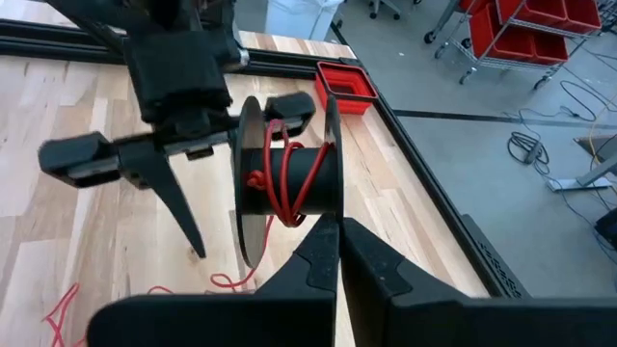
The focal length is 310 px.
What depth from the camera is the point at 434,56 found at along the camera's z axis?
120.55 inches

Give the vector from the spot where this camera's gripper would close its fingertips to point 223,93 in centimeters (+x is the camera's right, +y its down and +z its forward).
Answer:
(-6.7, -7.2, 9.4)

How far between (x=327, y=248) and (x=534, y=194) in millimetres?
2478

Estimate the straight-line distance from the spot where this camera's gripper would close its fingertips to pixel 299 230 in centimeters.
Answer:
34.2

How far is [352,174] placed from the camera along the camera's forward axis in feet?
1.800

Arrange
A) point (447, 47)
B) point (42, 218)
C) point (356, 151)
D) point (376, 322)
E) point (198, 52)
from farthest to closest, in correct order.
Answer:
point (447, 47)
point (356, 151)
point (42, 218)
point (198, 52)
point (376, 322)

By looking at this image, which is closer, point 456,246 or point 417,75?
point 456,246

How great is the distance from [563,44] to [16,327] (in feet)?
13.294

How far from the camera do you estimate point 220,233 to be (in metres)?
0.407

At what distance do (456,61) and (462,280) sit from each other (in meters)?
3.180

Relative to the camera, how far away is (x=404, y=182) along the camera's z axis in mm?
576

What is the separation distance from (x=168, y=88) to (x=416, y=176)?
1.663ft

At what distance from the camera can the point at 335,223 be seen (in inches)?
3.75

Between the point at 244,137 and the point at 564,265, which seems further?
the point at 564,265

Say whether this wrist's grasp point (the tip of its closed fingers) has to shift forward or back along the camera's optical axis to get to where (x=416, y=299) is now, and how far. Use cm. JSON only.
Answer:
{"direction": "back", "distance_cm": 5.4}

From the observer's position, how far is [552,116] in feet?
9.736

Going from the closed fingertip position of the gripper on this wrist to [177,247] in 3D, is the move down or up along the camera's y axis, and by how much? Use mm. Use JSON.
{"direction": "down", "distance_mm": 69}

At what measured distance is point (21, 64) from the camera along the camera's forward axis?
491 millimetres

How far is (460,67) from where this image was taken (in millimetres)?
3044

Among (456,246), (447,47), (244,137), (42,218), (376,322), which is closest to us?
(376,322)

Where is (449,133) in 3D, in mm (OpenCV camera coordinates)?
(1003, -300, 2235)

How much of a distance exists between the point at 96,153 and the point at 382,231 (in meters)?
0.396

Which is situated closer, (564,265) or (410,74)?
(564,265)

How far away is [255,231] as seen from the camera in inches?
5.21

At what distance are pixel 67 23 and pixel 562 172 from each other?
2.966 meters

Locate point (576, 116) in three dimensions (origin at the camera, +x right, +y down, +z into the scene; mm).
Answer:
(2710, -600, 3139)

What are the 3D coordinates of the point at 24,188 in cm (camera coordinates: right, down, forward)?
(-34.1, 1.6, 36.9)
